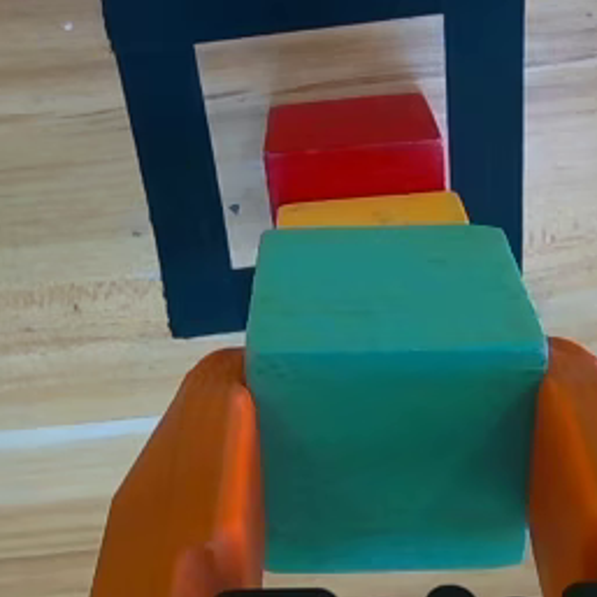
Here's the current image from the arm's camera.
distance from camera to the green cube at 393,340?
[A] 12.1cm
[B] 5.7cm
[C] 2.7cm
[D] 1.3cm
=> [A] 12.1cm
Teleop here, how wide is the green cube at 393,340 so I can set the jaws?
[A] 7.2cm
[B] 3.8cm
=> [B] 3.8cm
Where along the depth axis is the red cube at 358,145, counting from the camera?
[A] 57.2cm
[B] 33.8cm
[C] 20.0cm
=> [C] 20.0cm
